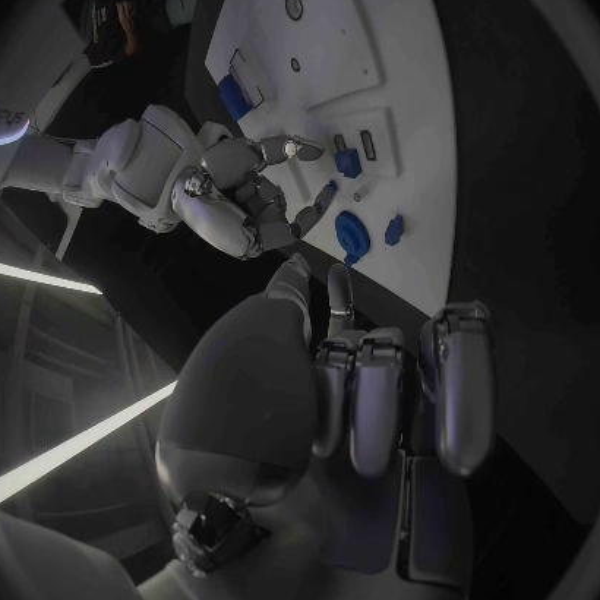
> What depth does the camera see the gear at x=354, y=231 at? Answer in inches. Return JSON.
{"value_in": 10.0}
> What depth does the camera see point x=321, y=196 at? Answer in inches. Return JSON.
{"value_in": 9.2}
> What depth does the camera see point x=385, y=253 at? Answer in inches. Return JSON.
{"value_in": 9.6}
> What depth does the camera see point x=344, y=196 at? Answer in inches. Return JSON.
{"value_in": 9.6}
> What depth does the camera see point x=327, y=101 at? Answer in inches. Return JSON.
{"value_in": 6.0}
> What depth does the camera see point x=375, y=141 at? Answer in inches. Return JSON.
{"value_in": 5.7}
